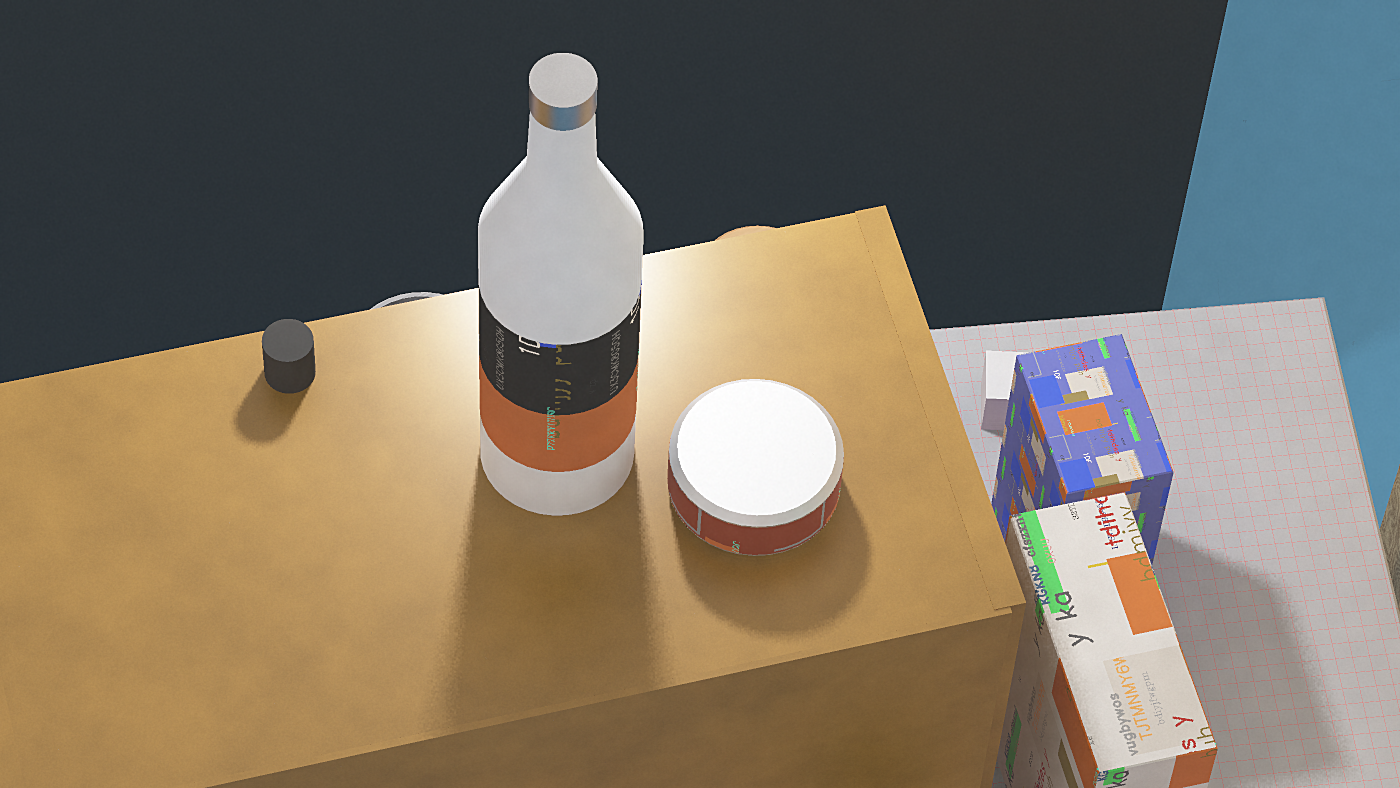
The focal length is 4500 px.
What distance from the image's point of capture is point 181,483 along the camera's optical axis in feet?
7.21

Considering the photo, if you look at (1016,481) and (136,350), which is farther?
(136,350)

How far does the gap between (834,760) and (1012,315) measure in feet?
3.25

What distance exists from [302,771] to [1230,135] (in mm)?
1639

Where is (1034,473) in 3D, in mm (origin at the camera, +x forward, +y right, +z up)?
(2460, 183, -43)

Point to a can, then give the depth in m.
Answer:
[755, 467], 2.173 m

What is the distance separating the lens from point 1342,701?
253.1cm

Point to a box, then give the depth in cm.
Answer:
[1097,660], 231.1 cm

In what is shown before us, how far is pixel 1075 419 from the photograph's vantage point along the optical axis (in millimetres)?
2425

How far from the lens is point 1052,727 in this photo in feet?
7.73

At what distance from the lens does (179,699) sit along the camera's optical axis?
213.2 cm

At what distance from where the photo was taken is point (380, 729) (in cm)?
212.7

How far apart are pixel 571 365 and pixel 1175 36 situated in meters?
0.96

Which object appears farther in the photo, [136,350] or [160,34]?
[136,350]

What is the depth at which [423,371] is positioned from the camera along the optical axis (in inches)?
88.15

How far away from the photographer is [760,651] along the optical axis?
2158 millimetres

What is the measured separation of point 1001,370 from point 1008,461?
4.13 inches

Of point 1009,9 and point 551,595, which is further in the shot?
point 1009,9

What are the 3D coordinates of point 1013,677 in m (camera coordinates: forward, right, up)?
(2.422, 0.169, -0.153)
